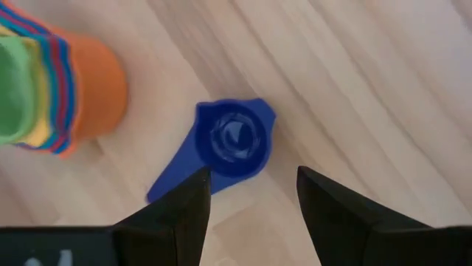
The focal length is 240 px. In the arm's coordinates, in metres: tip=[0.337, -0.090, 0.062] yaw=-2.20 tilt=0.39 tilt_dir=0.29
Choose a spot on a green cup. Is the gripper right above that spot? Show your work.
Green cup: pixel (18, 93)
Spot straight below the gripper: (277, 148)
Gap right in the picture ~ -0.133 m
Gap up in the picture ~ 0.037 m
Picture right, in the arm's axes = (cos(yaw), sin(yaw)) = (cos(-2.20), sin(-2.20)) = (-0.589, -0.808)
Picture up, in the arm's axes = (-sin(yaw), cos(yaw)) = (0.808, -0.589)
Move = gap right * picture right + gap up * picture up = -0.133 * (-0.589, -0.808) + 0.037 * (0.808, -0.589) = (0.108, 0.086) m
Goal = tip + move = (0.337, -0.090) + (0.108, 0.086) = (0.445, -0.004) m
Distance to move = sqrt(0.108**2 + 0.086**2) = 0.138 m
Lined up (within 0.02 m)? 0.138 >= 0.02, so no
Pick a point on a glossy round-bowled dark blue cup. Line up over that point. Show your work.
Glossy round-bowled dark blue cup: pixel (226, 144)
Spot straight below the gripper: (277, 148)
Gap right in the picture ~ -0.033 m
Gap up in the picture ~ 0.003 m
Picture right, in the arm's axes = (cos(yaw), sin(yaw)) = (cos(-2.20), sin(-2.20)) = (-0.589, -0.808)
Picture up, in the arm's axes = (-sin(yaw), cos(yaw)) = (0.808, -0.589)
Move = gap right * picture right + gap up * picture up = -0.033 * (-0.589, -0.808) + 0.003 * (0.808, -0.589) = (0.022, 0.025) m
Goal = tip + move = (0.337, -0.090) + (0.022, 0.025) = (0.359, -0.065) m
Distance to move = sqrt(0.022**2 + 0.025**2) = 0.033 m
Lined up before moving (within 0.02 m)? 0.033 >= 0.02, so no
